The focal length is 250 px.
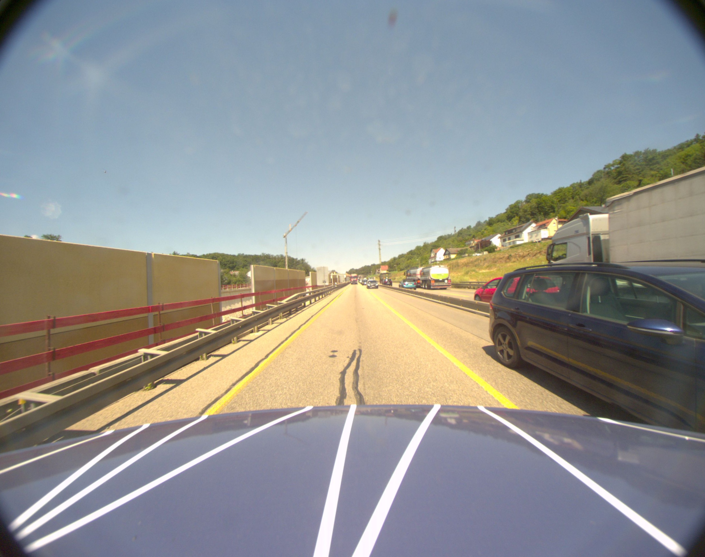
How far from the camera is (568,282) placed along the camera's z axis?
353 cm

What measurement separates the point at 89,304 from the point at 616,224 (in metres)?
17.3

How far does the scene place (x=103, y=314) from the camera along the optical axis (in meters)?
7.89

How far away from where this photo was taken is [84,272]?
742cm

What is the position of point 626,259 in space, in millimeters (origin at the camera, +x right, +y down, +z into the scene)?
(9271, -758, 8413)

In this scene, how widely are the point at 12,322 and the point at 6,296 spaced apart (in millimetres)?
611

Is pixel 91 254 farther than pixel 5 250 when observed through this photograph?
Yes

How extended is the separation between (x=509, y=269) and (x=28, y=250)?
6045 cm

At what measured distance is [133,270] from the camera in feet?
29.7

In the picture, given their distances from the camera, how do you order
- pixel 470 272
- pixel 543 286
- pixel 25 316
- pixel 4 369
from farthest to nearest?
pixel 470 272 > pixel 25 316 > pixel 4 369 > pixel 543 286

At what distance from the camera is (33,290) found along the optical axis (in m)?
6.25

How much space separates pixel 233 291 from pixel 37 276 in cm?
5656

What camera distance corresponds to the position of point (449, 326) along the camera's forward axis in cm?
822

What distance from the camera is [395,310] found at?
12500 mm

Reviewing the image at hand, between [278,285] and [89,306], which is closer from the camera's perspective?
[89,306]

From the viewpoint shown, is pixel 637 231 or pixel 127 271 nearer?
pixel 637 231

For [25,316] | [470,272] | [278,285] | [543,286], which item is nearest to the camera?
[543,286]

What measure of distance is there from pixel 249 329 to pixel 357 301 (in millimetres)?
12394

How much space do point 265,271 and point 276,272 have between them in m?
2.85

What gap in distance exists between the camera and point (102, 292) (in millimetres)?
7912

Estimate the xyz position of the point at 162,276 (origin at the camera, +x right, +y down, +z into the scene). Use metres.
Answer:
(-8.01, -0.20, 10.37)

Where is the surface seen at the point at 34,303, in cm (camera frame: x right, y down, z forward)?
(-805, 57, 624)

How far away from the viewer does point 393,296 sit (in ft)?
70.5
